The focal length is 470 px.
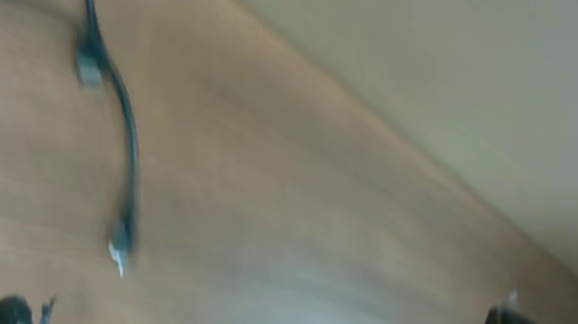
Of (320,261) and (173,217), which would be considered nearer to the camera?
(173,217)

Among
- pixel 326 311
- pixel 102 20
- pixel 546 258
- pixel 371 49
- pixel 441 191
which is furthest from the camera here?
pixel 546 258

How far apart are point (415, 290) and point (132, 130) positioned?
37.9cm

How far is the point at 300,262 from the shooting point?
1.392 ft

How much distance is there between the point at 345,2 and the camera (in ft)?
1.405

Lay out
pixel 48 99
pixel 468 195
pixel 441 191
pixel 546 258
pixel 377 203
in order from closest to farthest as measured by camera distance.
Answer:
1. pixel 48 99
2. pixel 377 203
3. pixel 441 191
4. pixel 468 195
5. pixel 546 258

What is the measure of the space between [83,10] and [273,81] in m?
0.184

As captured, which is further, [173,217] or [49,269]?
[173,217]

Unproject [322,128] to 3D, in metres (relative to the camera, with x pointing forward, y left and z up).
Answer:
(0.488, -0.034, 0.035)

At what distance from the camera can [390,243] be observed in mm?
533

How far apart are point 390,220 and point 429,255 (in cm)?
9.0

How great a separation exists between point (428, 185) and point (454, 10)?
0.264m

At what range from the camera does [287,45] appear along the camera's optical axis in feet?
1.558

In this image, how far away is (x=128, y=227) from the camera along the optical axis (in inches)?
12.19

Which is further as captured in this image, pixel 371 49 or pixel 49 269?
pixel 371 49

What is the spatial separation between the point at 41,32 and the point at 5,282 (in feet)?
0.516

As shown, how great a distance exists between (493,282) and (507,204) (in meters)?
0.134

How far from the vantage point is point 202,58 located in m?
0.389

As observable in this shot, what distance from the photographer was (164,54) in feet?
1.190

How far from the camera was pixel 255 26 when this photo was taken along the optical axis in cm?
44.6

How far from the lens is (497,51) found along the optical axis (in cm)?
46.0

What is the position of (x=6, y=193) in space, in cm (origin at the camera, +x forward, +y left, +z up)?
(26.0, 16.3, -1.8)

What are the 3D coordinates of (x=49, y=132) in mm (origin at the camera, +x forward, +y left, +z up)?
(286, 150, 19)
